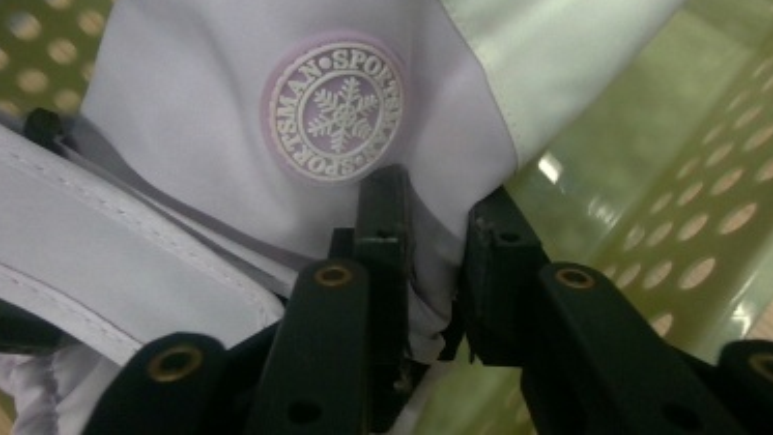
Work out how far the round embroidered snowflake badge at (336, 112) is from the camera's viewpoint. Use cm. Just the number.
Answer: 8.4
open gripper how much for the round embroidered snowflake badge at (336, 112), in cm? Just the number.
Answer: 2.6
